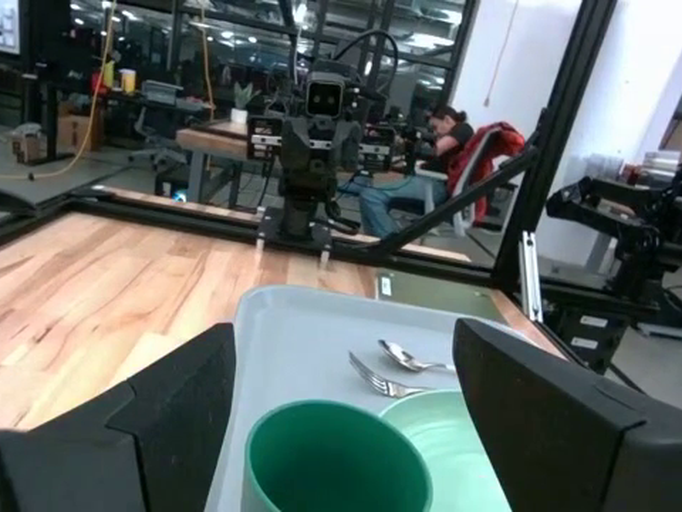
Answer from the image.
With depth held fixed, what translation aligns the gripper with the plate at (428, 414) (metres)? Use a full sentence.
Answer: To aim the arm at the plate at (428, 414), jog it 0.093 metres to the right and 0.191 metres down.
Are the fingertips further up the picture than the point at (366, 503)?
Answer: Yes.
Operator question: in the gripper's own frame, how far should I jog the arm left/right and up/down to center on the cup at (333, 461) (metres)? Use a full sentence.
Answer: To line the gripper up with the cup at (333, 461) in its own frame, it should move 0.005 metres to the right and 0.119 metres down.
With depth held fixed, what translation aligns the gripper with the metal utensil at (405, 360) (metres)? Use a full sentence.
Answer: To aim the arm at the metal utensil at (405, 360), jog it 0.098 metres to the right and 0.210 metres down.
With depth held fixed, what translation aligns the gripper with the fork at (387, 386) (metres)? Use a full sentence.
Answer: To aim the arm at the fork at (387, 386), jog it 0.071 metres to the right and 0.208 metres down.
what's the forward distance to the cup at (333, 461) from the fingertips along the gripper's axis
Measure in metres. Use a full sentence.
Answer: The fingertips would draw even with the cup at (333, 461) after a forward move of 0.087 metres.
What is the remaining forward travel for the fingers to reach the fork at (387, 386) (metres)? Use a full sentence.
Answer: To be level with the fork at (387, 386), the gripper must still advance 0.278 metres.
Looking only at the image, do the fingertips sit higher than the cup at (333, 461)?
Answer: Yes.
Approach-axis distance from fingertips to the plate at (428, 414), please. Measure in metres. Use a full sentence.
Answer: Moving straight along its axis, the tool tip reaches the level of the plate at (428, 414) after 0.214 metres.
